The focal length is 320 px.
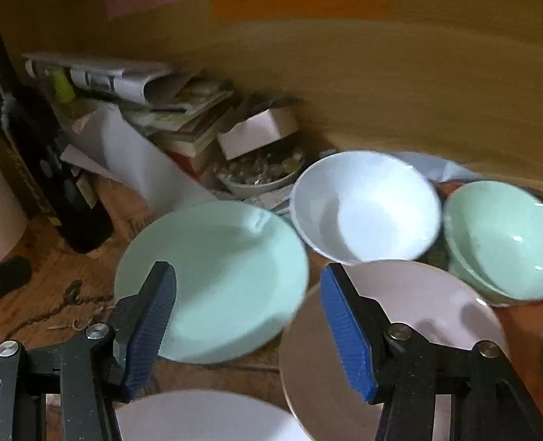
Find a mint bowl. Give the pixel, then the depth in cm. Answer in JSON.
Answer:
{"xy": [507, 238], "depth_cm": 27.5}

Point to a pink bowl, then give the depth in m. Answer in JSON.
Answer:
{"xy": [425, 315], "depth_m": 0.220}

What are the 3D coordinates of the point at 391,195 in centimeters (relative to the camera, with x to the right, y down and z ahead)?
(12.8, -2.5, 32.1)

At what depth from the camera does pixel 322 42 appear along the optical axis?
0.303 m

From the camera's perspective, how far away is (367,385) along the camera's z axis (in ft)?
0.217

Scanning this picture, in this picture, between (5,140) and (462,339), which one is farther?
(5,140)

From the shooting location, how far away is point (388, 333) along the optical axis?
76 millimetres

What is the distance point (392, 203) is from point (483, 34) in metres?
0.210

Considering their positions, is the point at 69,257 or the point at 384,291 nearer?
the point at 384,291

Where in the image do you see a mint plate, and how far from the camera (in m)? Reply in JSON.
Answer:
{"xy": [214, 274], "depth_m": 0.302}

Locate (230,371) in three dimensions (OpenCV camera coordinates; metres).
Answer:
(-0.030, 0.119, 0.228)

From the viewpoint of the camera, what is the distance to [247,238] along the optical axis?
33.1cm

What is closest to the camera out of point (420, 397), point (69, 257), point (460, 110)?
point (420, 397)

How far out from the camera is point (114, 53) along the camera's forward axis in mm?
397

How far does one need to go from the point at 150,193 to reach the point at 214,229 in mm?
81

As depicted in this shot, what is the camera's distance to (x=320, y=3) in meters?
0.270

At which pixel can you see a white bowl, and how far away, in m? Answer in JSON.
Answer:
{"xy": [367, 207], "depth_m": 0.334}

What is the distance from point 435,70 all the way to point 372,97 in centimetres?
8.1

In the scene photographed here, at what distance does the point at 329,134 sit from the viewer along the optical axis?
0.381 m

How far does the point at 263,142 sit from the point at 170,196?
12.1 centimetres

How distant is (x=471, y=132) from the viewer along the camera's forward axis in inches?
11.90
